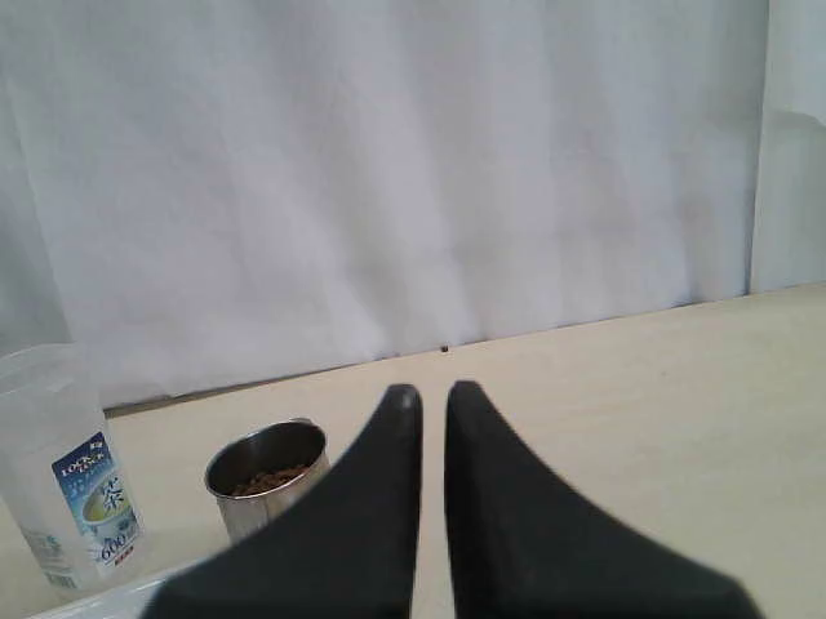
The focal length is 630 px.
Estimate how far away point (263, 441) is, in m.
0.470
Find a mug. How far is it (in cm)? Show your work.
Pixel: (244, 508)
Edges: (216, 503), (325, 436)
Size in pixels = √((325 - 216)² + (503 - 436)²) = 128 px
Actual size ≈ 8.4 cm
Distance from the camera = focal length × actual size / size in pixels = 630 × 8.4 / 128 = 41.3 cm
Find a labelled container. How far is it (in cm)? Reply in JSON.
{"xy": [60, 464], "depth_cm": 41.3}
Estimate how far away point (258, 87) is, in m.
0.614
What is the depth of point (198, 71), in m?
0.607
